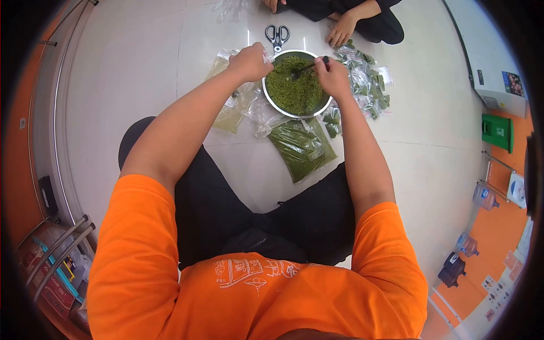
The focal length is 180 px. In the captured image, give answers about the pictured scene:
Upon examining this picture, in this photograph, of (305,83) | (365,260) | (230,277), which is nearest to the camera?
(230,277)

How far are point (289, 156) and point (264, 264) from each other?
395 mm

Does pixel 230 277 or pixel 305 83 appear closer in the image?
pixel 230 277

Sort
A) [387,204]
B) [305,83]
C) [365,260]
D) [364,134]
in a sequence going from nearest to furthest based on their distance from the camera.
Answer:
[365,260]
[387,204]
[364,134]
[305,83]

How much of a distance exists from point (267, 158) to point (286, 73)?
12.40 inches

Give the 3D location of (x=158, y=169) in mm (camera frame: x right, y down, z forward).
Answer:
(-146, -8, 191)

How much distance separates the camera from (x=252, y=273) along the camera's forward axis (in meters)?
0.217

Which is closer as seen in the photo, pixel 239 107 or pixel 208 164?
pixel 208 164

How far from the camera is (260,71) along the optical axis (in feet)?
1.080

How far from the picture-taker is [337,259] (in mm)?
426

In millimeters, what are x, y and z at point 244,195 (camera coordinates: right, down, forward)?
(-101, 73, 636)

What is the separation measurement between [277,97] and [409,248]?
0.526 m

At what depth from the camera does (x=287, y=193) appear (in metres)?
0.653

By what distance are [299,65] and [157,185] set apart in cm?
55.4

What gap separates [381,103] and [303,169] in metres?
0.449

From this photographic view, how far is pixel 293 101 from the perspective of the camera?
0.530m

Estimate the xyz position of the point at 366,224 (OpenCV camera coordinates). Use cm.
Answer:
(16.9, 8.6, 27.2)

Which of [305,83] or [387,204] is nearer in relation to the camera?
[387,204]

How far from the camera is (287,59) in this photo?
481 millimetres

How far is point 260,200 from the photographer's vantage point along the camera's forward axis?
2.121 ft

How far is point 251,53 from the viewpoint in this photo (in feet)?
1.018

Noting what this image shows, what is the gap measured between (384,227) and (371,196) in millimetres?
78

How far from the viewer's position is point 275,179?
64.0 centimetres
